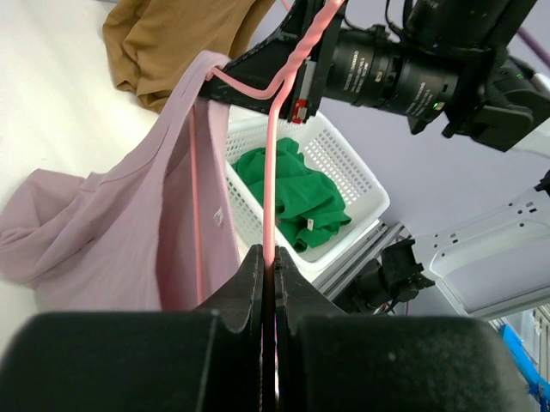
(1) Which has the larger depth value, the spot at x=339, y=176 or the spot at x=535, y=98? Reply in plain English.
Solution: The spot at x=339, y=176, it's more distant.
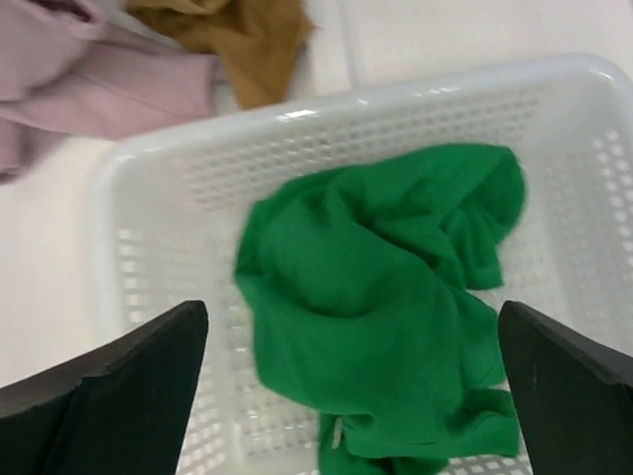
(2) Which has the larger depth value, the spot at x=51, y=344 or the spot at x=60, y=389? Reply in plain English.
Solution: The spot at x=51, y=344, it's more distant.
